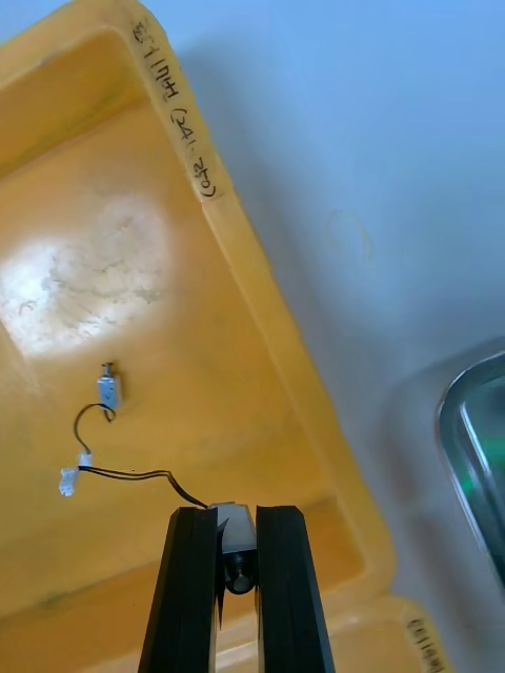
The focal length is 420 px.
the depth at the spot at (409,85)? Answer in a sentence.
From where the picture was taken, the spot at (409,85) is about 8.8 in away.

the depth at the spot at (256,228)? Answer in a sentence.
From where the picture was taken, the spot at (256,228) is about 9.6 in away.

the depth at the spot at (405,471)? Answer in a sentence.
From where the picture was taken, the spot at (405,471) is about 10.6 in away.

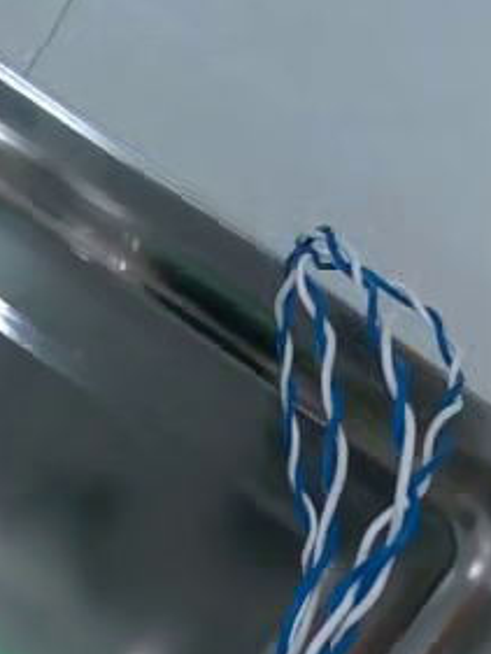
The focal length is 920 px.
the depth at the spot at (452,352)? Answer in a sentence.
From where the picture was taken, the spot at (452,352) is about 9.7 in away.

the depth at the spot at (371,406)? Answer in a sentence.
From where the picture was taken, the spot at (371,406) is about 9.2 in away.

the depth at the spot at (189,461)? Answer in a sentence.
From where the picture was taken, the spot at (189,461) is about 9.9 in away.

